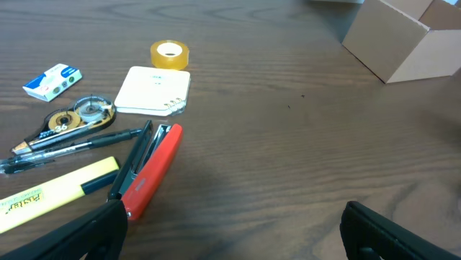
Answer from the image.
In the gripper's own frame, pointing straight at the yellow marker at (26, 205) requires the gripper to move down.
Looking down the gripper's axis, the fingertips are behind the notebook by 0.213m.
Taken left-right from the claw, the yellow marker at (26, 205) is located 0.164m to the left.
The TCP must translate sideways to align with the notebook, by 0.096m to the left.
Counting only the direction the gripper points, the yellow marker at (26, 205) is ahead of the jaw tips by 0.069m.
